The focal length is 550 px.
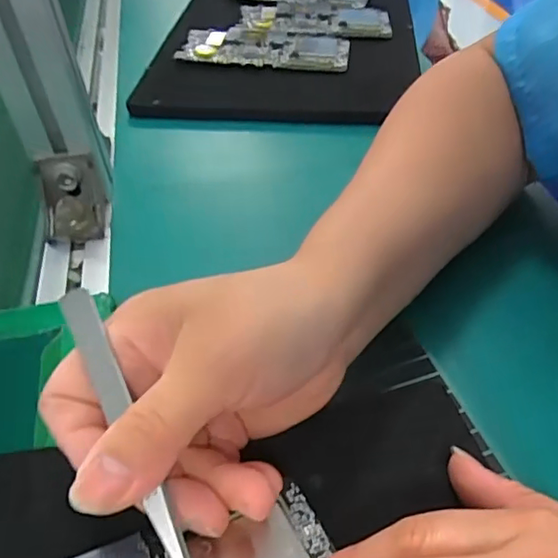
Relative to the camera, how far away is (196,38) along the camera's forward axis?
542 mm

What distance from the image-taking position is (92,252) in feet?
1.174

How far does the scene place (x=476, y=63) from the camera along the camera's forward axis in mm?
323

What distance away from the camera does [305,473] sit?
0.223 m

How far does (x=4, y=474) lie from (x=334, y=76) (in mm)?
412

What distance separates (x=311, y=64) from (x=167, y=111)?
0.139m

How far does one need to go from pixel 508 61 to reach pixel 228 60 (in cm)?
28.5

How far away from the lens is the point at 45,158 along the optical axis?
363mm

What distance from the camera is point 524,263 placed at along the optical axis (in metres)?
0.317

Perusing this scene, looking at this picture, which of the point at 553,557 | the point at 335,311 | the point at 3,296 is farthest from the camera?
the point at 3,296

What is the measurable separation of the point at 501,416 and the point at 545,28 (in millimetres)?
200

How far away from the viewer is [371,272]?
0.225m

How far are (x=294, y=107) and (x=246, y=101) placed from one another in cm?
4.0

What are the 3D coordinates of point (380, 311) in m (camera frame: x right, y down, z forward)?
(0.046, 0.015, 0.242)

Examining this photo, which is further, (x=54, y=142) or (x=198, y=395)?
(x=54, y=142)

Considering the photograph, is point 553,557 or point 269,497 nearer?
point 553,557

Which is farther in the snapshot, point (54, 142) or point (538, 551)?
point (54, 142)

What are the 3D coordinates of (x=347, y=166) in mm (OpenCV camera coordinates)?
(55, -88, 442)

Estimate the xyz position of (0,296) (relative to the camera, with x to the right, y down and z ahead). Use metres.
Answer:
(-1.079, 0.078, 2.227)

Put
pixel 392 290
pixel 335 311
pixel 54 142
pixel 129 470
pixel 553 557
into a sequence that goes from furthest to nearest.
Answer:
pixel 54 142, pixel 392 290, pixel 335 311, pixel 129 470, pixel 553 557

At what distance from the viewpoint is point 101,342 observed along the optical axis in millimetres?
195

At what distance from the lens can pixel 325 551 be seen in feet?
0.643

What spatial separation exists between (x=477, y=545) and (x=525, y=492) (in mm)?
49
